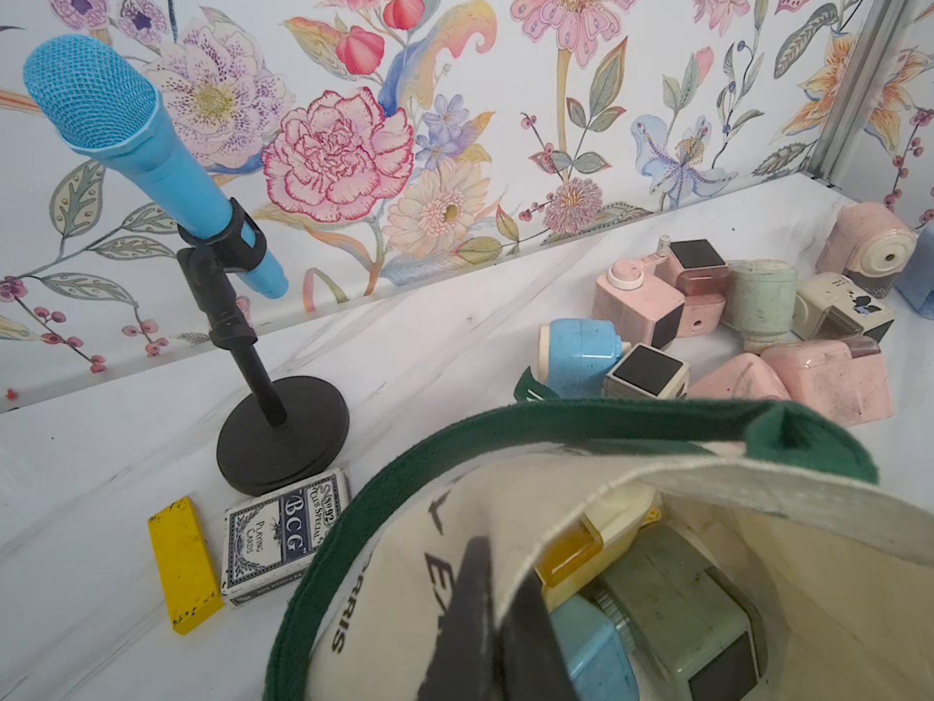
Checking: how far is the flat yellow bar from my camera right now? I need it in centimetres. Leave out the unit.
32.9
Camera distance of the sage green sharpener? I need it in centimetres. Leave out the unit.
23.9
need width of the flat yellow bar
I need it in centimetres. Leave out the unit.
3.7
For the blue microphone and the card deck, whose distance to the camera is larger?
card deck
